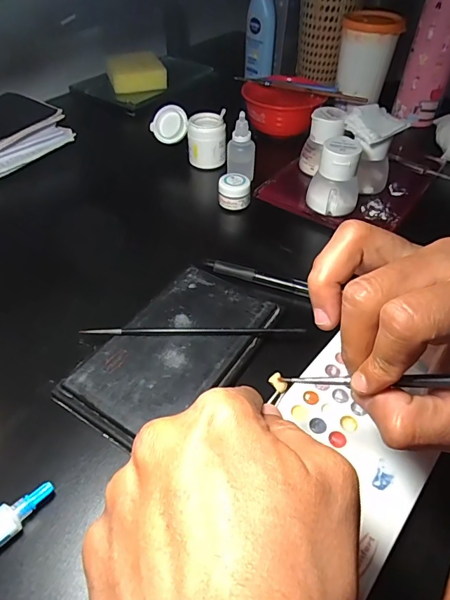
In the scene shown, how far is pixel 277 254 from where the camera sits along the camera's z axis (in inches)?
21.71

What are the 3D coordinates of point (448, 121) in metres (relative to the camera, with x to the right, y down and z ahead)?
(0.278, -0.223, 0.518)

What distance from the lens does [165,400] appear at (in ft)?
0.871

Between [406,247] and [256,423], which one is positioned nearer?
[256,423]

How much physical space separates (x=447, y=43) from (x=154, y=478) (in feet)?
1.976

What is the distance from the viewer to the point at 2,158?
47.0 centimetres

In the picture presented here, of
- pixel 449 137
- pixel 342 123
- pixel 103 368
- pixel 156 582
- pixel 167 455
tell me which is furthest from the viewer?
pixel 449 137

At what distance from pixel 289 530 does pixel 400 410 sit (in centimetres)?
8.2

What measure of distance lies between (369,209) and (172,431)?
0.347m

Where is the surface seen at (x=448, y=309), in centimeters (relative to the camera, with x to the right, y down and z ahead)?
(8.7, 0.4, 16.2)

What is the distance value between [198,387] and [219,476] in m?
0.138

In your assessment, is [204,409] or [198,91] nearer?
[204,409]

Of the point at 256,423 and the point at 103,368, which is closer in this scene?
the point at 256,423

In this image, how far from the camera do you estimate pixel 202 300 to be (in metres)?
0.329

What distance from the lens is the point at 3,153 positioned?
1.545 ft

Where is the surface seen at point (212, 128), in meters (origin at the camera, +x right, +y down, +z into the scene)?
(-0.015, -0.195, 0.473)

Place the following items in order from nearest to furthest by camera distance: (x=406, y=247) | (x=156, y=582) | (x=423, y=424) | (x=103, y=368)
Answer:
(x=156, y=582), (x=423, y=424), (x=406, y=247), (x=103, y=368)

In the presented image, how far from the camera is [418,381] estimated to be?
188 mm

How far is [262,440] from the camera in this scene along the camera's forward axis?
14.8 centimetres

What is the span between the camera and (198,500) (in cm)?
13.2

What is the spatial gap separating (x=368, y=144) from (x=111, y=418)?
0.341 metres

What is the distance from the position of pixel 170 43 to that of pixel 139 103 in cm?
33.7

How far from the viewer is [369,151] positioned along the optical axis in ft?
1.359
